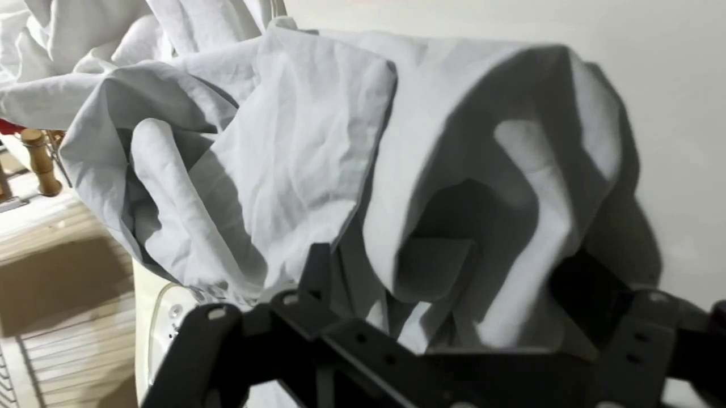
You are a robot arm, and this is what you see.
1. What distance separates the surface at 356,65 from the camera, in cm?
15.5
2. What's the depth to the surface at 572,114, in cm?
13.0
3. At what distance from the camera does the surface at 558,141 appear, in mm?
131
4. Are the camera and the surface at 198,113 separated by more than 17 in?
No.
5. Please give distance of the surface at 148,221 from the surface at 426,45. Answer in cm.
19.7
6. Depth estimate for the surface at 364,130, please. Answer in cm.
15.5
